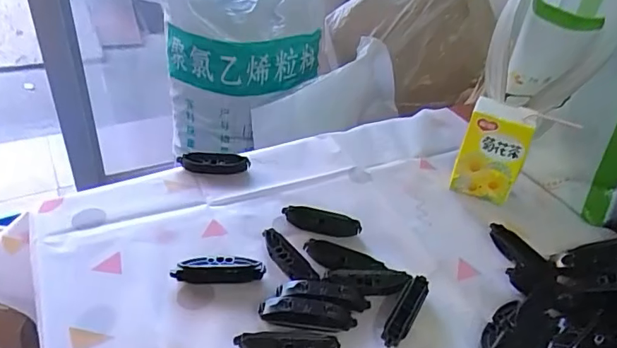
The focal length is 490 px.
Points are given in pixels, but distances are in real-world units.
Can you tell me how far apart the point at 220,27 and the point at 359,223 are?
0.644 metres

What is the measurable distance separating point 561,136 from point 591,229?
10.8cm

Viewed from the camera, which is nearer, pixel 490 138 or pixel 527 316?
pixel 527 316

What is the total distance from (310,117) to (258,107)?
0.354 feet

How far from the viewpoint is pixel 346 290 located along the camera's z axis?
0.433m

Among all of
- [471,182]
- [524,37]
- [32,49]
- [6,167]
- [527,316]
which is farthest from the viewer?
[32,49]

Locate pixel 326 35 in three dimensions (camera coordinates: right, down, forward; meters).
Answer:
(0.041, -0.316, 1.126)

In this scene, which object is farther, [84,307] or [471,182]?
[471,182]

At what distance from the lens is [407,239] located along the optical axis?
0.507m

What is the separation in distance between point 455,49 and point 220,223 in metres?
0.743

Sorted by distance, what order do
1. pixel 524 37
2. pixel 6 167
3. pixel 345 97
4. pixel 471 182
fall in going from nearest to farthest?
1. pixel 524 37
2. pixel 471 182
3. pixel 345 97
4. pixel 6 167

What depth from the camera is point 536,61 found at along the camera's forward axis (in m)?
0.514

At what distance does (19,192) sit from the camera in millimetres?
1372

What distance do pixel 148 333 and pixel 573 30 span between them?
0.468 m

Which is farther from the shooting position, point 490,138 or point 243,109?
point 243,109

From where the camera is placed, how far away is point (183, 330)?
406 millimetres

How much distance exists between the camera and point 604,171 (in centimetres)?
53.7

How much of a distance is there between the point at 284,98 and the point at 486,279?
591mm

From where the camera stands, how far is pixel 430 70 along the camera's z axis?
1.084 metres

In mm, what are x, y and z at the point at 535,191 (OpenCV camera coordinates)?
(272, 21, 592)

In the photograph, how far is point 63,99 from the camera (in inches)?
45.33

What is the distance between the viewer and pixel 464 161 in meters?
0.556

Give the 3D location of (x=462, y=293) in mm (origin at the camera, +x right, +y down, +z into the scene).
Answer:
(143, 111, 459)
